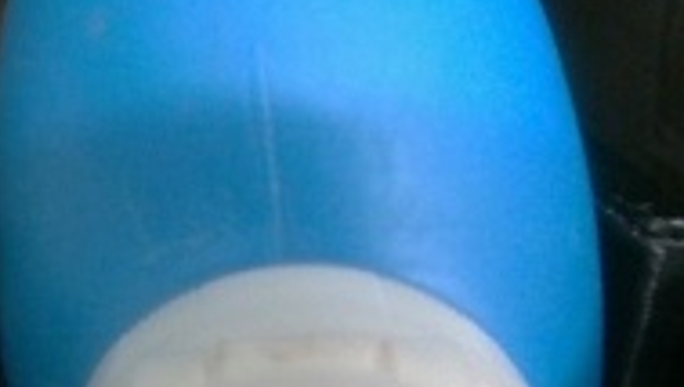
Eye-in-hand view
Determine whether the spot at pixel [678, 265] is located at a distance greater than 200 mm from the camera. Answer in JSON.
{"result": false}
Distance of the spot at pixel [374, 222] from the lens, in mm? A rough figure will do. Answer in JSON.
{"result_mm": 66}
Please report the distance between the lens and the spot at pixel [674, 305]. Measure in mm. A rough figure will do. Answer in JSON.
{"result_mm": 78}
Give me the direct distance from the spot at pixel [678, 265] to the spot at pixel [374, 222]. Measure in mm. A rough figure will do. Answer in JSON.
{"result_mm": 29}
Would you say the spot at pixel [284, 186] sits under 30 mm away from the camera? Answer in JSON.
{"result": false}
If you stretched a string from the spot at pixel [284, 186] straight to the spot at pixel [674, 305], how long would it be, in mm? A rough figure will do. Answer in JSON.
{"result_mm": 38}
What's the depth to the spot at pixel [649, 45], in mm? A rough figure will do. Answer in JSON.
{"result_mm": 103}
